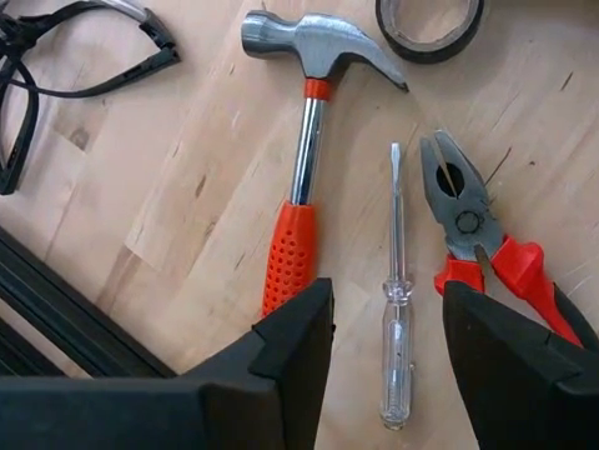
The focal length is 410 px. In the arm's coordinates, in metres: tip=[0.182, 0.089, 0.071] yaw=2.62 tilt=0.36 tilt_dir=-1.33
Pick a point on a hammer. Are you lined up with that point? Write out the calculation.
Hammer: at (326, 41)
Spot straight below the gripper: (417, 255)
Gap right in the picture: about -0.038 m
Gap up in the picture: about 0.094 m
Picture right, in the arm's axes = (cos(yaw), sin(yaw)) = (cos(2.62), sin(2.62)) = (-0.867, 0.498)
Picture up, in the arm's axes = (-sin(yaw), cos(yaw)) = (-0.498, -0.867)
Move = gap right * picture right + gap up * picture up = -0.038 * (-0.867, 0.498) + 0.094 * (-0.498, -0.867) = (-0.014, -0.100) m
Goal = tip + move = (0.182, 0.089) + (-0.014, -0.100) = (0.168, -0.011) m
Distance to move = sqrt((-0.014)^2 + (-0.100)^2) = 0.101 m
Lined up (within 0.02 m)? 0.101 >= 0.02, so no
